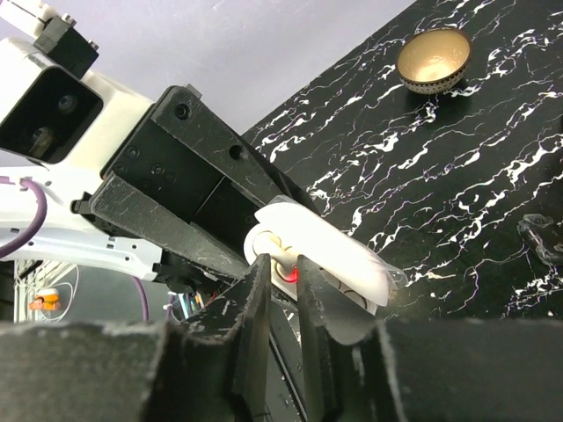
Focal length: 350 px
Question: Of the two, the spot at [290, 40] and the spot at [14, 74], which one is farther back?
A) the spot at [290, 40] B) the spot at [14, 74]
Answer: A

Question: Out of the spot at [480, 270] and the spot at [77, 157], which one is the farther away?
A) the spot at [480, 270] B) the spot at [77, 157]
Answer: A

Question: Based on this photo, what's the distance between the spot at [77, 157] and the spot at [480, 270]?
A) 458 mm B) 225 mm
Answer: A

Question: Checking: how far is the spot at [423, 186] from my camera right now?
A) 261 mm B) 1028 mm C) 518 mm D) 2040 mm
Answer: C

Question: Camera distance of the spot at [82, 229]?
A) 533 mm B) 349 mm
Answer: B

